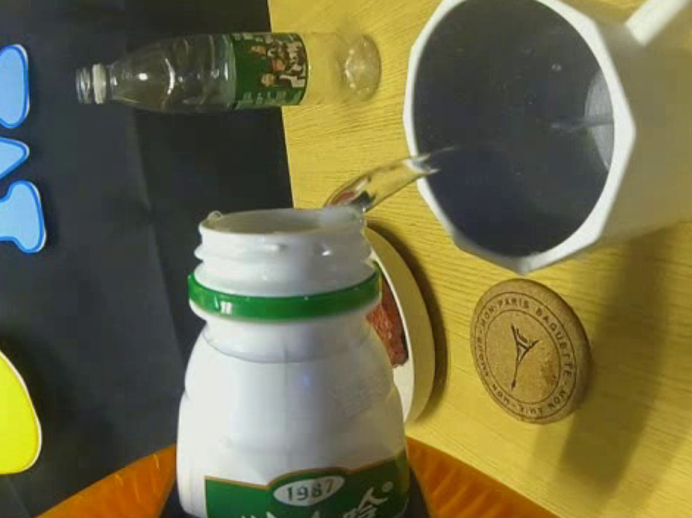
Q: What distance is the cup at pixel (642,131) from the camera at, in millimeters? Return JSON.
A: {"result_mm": 80}
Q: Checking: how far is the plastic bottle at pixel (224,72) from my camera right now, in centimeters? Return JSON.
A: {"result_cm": 29.2}
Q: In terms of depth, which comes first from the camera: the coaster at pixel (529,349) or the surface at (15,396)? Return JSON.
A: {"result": "coaster at pixel (529,349)"}
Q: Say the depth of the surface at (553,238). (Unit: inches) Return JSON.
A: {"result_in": 4.4}
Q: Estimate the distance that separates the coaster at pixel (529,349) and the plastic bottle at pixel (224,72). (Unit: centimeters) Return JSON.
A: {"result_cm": 27.5}
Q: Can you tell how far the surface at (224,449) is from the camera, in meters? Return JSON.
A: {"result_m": 0.093}
